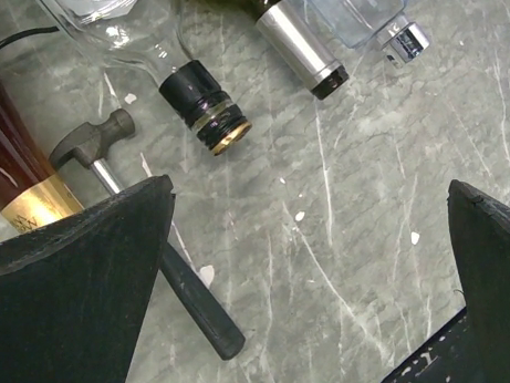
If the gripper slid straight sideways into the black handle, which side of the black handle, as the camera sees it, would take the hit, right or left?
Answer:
Right
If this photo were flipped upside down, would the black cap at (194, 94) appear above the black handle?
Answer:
No
